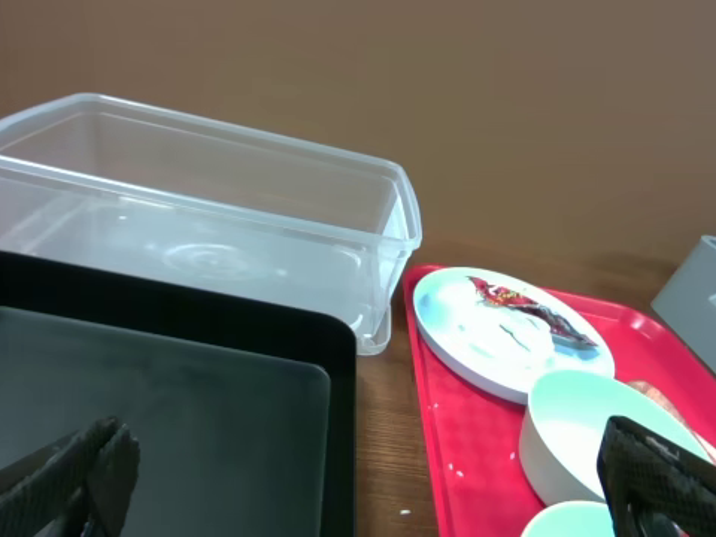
Input: The red tray at <488, 501> sits toward which compass direction, east or west, if this photo was taken with the camera level and looking north?
1: east 2: west
Output: 1: east
Input: Would the red tray at <488, 501> have to move rightward in the picture to reach its centre?
1: no 2: yes
Output: 1: no
